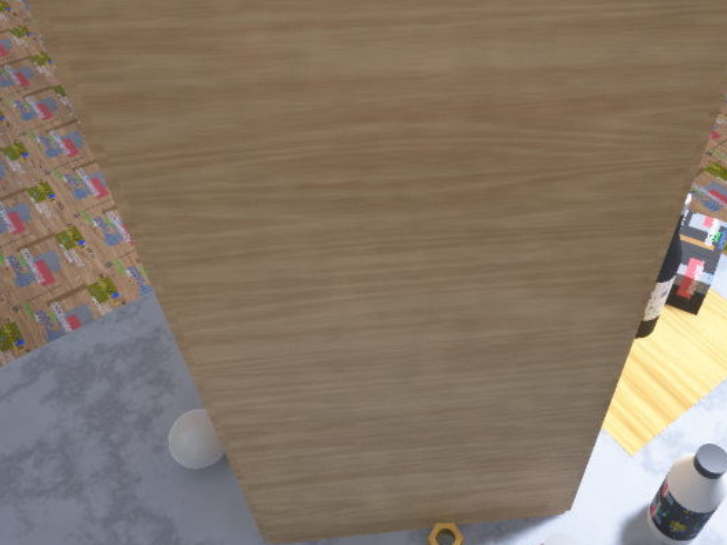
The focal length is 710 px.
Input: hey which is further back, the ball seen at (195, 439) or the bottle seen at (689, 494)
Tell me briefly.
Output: The ball is the farther one.
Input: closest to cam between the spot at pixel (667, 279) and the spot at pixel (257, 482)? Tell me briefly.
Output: The spot at pixel (257, 482) is in front.
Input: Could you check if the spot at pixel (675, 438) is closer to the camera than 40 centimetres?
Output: No
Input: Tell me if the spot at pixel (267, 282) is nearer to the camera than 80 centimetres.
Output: Yes
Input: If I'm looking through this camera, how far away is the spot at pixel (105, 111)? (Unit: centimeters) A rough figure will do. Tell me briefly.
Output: The spot at pixel (105, 111) sits about 35 centimetres away.
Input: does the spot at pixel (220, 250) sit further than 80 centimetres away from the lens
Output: No
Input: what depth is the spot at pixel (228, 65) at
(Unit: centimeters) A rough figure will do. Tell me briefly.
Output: Roughly 34 centimetres.
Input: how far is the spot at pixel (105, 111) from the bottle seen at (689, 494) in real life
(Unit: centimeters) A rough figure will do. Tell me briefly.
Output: 61 centimetres
